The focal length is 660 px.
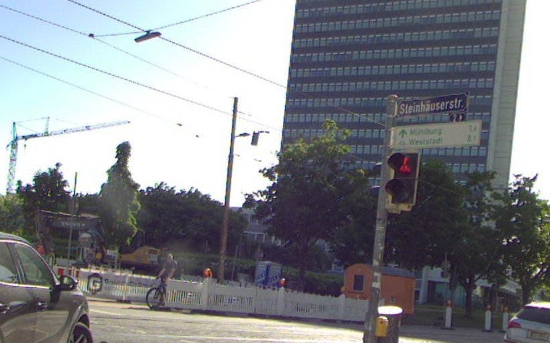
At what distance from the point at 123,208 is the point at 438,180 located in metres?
22.5

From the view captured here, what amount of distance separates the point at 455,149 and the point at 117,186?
2536 cm

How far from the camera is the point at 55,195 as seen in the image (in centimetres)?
4231

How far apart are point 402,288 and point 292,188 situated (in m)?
8.02

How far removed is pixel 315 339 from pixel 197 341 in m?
4.73

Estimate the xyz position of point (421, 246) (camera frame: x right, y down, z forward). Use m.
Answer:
(10.33, 5.12, 47.04)

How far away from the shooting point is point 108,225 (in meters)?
30.1

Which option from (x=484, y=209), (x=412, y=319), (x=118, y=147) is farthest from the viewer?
(x=484, y=209)

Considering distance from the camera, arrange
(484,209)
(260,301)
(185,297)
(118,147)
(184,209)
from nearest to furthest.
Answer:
(185,297) < (260,301) < (118,147) < (484,209) < (184,209)

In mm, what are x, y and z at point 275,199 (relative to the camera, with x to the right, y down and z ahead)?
(0, 1507, 36863)

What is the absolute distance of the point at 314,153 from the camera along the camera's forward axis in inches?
1522

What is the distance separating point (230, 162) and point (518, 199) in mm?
26971

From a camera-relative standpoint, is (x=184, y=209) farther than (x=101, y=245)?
Yes

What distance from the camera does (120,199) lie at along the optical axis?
103 feet

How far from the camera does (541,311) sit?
15618 mm

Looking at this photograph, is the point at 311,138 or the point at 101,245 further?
the point at 311,138

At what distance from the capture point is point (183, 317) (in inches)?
780

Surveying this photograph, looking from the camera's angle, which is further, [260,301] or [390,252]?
[390,252]

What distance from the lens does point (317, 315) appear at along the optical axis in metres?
27.5

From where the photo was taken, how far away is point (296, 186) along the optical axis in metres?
35.5

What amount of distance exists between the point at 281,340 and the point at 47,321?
32.7ft

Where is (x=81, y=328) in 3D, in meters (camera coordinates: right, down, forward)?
(-2.21, 1.71, 7.31)

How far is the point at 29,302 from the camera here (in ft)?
18.8
